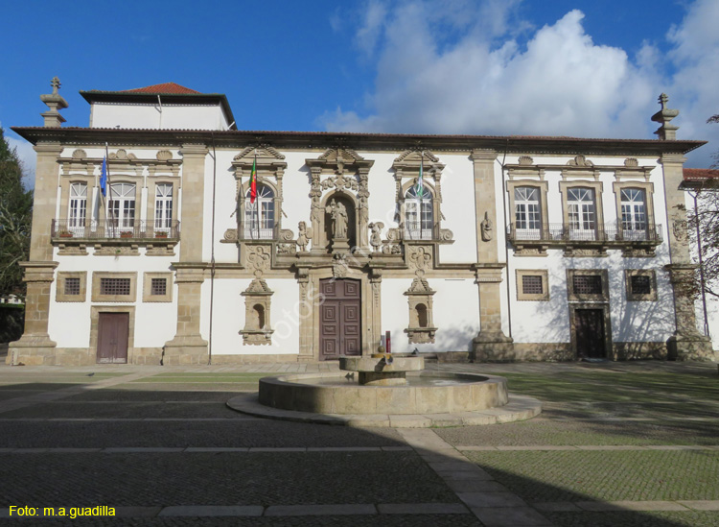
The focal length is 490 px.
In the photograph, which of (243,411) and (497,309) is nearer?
(243,411)

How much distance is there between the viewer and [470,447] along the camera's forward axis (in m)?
6.45

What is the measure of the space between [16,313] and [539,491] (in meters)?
40.2

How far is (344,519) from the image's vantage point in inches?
157

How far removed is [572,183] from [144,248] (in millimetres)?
19642

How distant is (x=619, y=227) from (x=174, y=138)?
20.8 metres

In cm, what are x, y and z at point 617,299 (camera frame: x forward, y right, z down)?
(2262, 1185, 163)

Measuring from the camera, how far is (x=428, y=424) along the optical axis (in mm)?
7754

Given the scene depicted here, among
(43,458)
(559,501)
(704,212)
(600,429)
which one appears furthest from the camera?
(704,212)

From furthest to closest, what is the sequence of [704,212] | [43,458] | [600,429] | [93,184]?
[93,184] → [704,212] → [600,429] → [43,458]

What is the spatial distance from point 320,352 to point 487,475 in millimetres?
16610

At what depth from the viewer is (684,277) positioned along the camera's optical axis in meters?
21.5

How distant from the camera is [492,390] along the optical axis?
29.4 ft

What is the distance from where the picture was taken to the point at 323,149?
22.8 m

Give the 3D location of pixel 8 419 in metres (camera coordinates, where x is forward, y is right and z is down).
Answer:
(8.47, -6.03, 2.67)

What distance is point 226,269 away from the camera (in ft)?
70.5

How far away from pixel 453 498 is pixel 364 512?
0.89 meters

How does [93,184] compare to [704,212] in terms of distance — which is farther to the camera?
[93,184]

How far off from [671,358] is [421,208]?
513 inches

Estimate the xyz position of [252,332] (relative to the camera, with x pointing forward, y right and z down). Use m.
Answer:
(21.11, -4.57, 2.95)

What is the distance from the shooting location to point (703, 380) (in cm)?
1505

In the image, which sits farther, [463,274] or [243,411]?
[463,274]

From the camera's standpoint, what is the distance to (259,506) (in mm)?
4262
